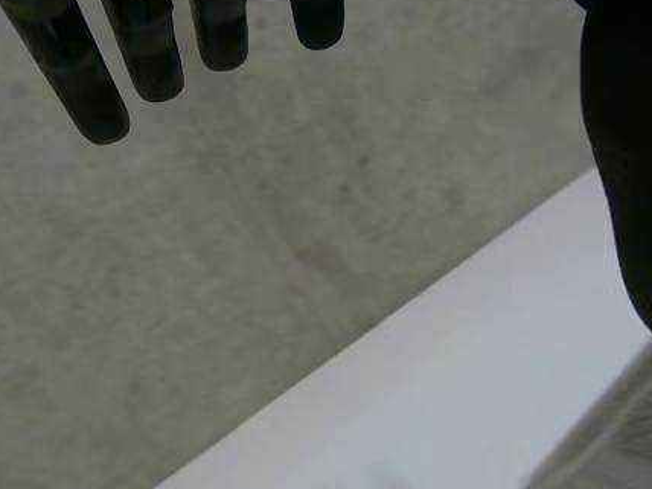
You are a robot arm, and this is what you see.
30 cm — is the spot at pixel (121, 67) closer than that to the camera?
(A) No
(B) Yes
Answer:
A
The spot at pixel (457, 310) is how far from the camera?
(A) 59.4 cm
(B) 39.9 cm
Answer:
A
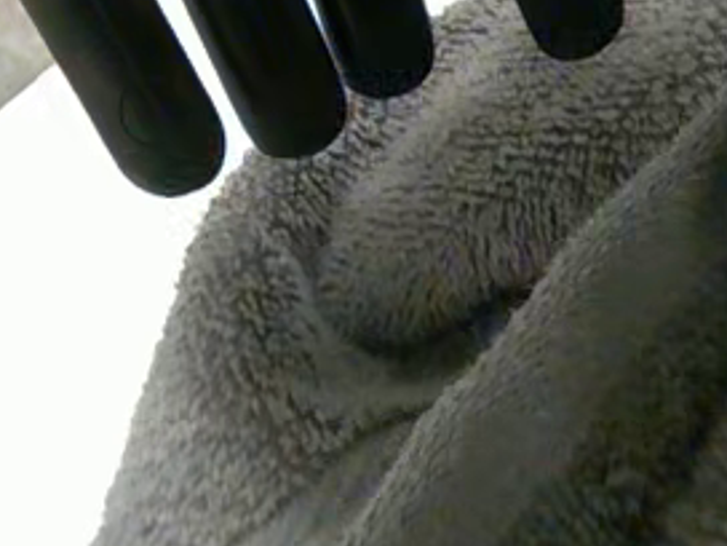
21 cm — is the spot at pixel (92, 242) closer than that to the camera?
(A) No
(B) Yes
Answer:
A
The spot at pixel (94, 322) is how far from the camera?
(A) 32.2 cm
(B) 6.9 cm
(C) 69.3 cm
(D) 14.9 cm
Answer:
A
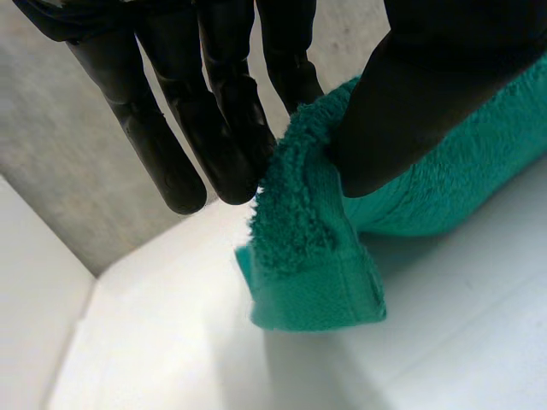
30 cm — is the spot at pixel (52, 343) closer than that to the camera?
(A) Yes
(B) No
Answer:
B
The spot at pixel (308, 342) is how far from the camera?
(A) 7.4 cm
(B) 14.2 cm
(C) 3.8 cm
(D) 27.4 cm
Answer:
D
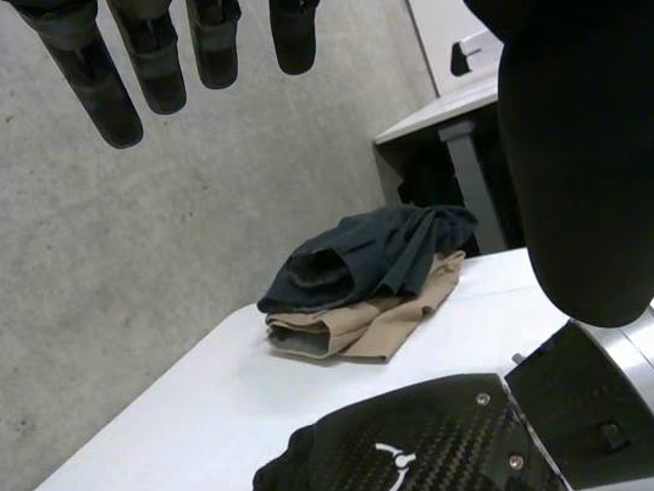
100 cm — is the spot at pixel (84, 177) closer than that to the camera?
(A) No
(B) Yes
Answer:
B
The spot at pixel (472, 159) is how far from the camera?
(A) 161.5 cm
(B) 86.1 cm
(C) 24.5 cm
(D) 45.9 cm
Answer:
A
